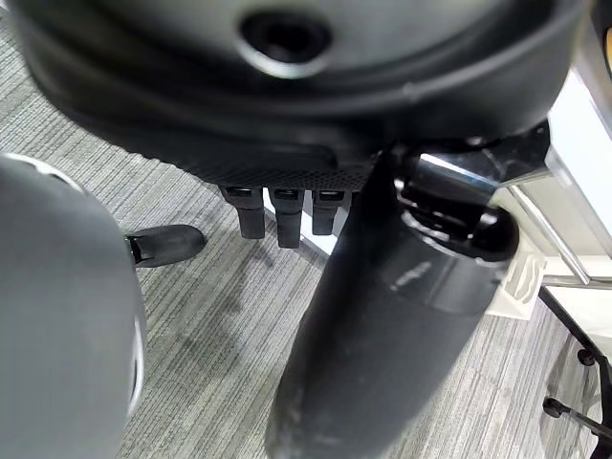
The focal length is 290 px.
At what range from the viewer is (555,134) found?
22.8 centimetres

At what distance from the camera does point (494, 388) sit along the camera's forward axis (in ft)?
3.117

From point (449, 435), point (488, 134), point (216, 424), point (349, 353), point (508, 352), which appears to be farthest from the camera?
point (508, 352)

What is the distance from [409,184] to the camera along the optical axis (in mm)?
68

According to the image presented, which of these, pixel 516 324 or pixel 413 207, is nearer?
pixel 413 207

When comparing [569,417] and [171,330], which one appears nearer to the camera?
[171,330]

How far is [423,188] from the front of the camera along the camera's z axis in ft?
0.226

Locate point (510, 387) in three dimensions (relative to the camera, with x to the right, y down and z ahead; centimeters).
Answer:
(64.7, 50.1, 98.8)

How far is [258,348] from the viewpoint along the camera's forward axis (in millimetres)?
618

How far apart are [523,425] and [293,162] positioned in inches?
53.78

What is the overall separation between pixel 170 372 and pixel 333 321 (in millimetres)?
576

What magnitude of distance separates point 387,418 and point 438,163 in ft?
0.256

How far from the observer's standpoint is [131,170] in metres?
0.530

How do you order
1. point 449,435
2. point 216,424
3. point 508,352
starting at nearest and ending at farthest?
1. point 216,424
2. point 449,435
3. point 508,352

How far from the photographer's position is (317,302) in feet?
0.341

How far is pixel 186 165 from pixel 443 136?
2.43 inches

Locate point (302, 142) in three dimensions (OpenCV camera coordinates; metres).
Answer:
(-0.004, -0.021, 0.062)

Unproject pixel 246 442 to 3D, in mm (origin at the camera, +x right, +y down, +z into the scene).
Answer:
(-151, 416, 601)

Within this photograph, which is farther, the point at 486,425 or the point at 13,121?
the point at 486,425

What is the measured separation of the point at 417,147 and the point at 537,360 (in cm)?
135.5

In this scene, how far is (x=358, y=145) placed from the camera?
0.212 feet

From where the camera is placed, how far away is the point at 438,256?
2.71 inches
